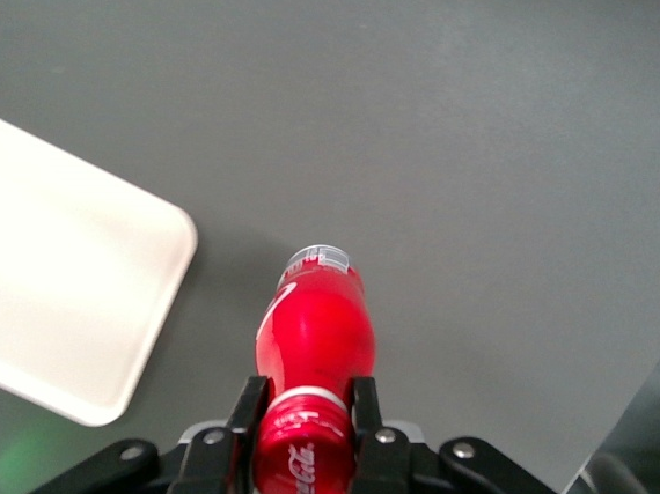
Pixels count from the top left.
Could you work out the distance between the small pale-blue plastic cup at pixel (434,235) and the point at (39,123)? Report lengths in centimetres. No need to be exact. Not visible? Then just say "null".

null

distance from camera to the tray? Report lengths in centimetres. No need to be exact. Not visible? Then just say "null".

Its depth is about 46 centimetres.

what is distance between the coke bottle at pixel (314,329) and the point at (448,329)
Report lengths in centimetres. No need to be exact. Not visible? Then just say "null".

Looks like 32 centimetres.

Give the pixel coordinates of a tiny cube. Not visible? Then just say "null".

null

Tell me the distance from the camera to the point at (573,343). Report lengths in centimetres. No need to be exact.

It's 45 centimetres away.

